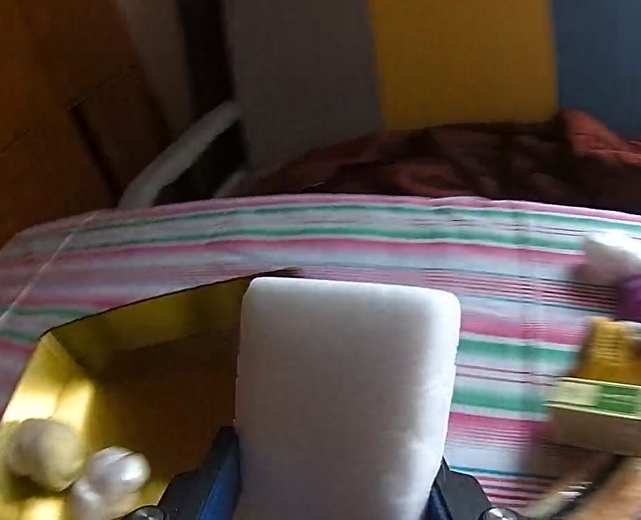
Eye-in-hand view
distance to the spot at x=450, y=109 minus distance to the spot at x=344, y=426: 77cm
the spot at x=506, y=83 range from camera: 78cm
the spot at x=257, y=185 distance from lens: 82cm
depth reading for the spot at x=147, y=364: 35cm
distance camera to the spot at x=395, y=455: 8cm
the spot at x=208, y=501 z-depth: 8cm
